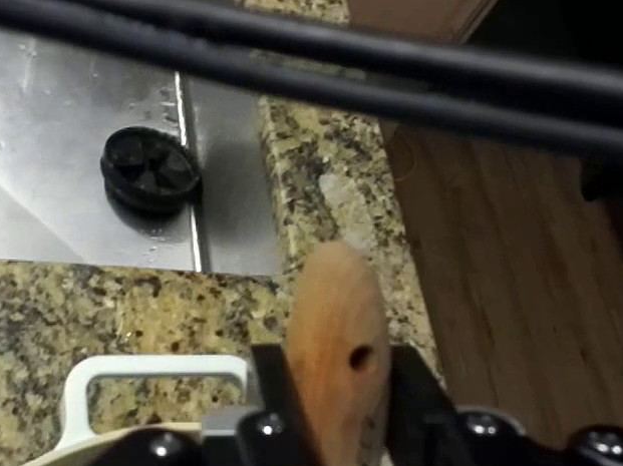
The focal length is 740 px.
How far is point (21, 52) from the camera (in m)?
0.674
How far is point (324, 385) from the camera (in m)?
0.155
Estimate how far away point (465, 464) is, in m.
0.120
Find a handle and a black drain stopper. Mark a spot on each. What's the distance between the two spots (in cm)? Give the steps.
Handle: pixel (105, 366), depth: about 28.8 cm
Black drain stopper: pixel (149, 168), depth: about 62.5 cm
Difference in the image plane: about 15.1 cm
Depth difference = 62.5 - 28.8 = 33.7 cm
Total distance = sqrt(difference in the image plane^2 + depth difference^2) = sqrt(15.1^2 + 33.7^2) = 36.9 cm
